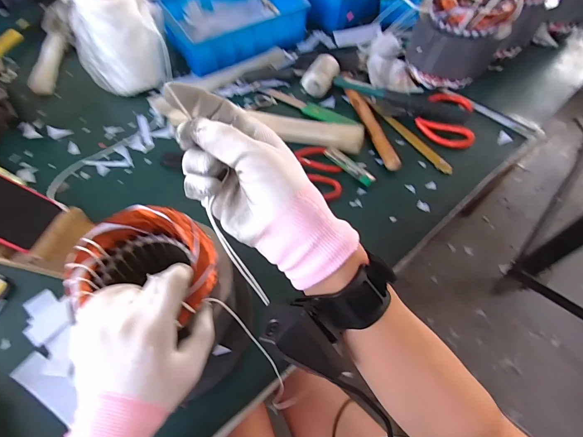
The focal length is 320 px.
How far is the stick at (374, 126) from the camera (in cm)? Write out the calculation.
Opposite edges: (351, 89), (397, 170)
True size ≈ 16.1 cm
Size in pixels = √((397 − 351)² + (170 − 89)²) = 93 px
Depth = focal length × true size ÷ size in pixels = 320 × 16.1 ÷ 93 = 55.4 cm
